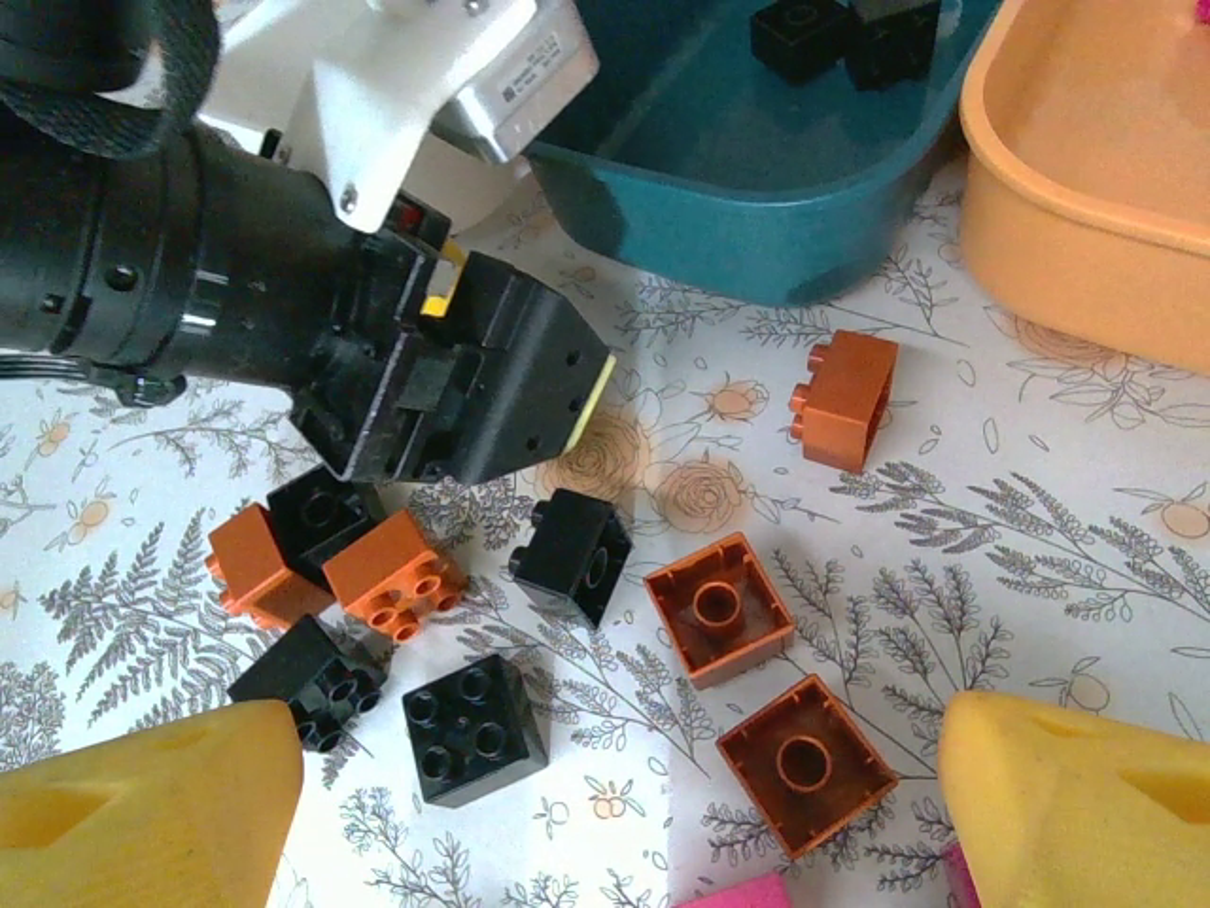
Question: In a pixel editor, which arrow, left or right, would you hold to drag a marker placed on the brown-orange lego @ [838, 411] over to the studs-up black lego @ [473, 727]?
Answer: Left.

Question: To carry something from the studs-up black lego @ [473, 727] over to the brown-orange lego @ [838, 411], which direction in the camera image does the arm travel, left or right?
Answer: Right.

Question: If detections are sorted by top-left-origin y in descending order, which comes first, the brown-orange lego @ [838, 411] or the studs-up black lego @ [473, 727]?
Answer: The studs-up black lego.

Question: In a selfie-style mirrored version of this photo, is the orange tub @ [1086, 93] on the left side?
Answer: Yes.

